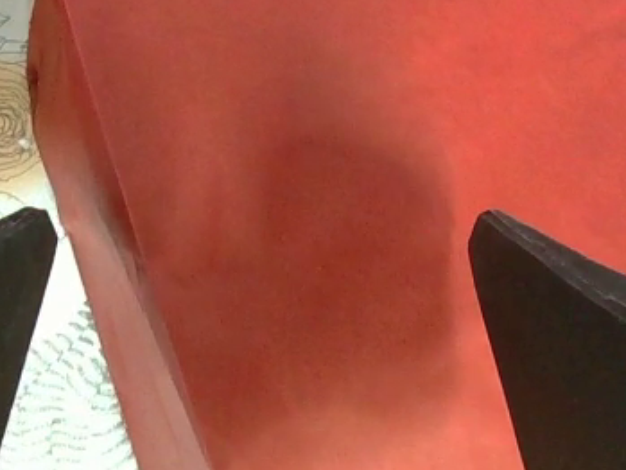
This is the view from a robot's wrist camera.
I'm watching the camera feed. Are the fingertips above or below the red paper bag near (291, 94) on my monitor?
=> Below
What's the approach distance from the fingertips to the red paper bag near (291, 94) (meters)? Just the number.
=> 0.018
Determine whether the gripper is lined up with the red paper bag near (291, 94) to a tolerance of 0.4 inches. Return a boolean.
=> False
